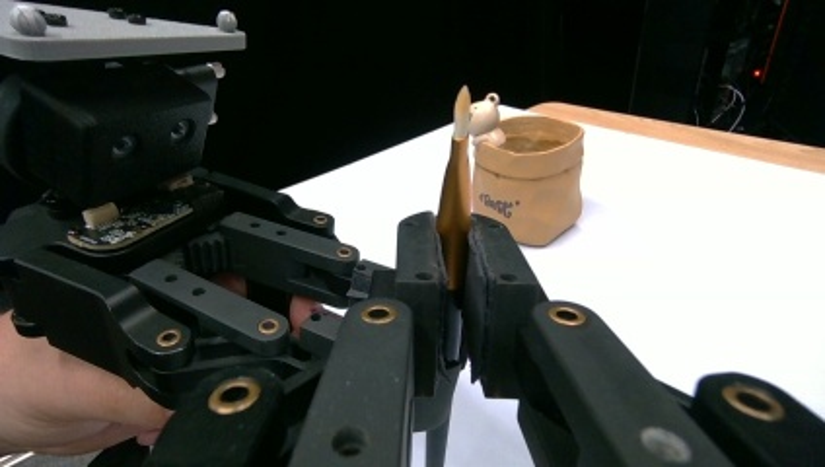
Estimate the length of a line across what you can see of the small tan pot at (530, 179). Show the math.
Real size ~ 10.3 cm
Edges: (528, 115), (528, 244)
Size in the image = 244 - 115 = 129 px
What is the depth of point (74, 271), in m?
0.11
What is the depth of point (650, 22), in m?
1.18
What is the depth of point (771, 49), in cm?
149.8
